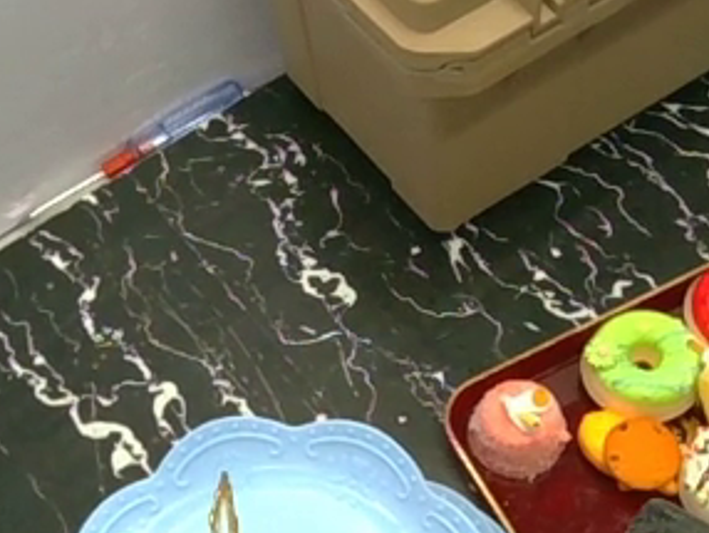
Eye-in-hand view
**Question:** Can the hand, opened 40 mm, get around the green donut?
1) No
2) Yes
**Answer:** 1)

**Question:** how far between the dark red tray seen at <566, 514> and the green donut seen at <640, 353>
1) 106 mm
2) 52 mm
**Answer:** 1)

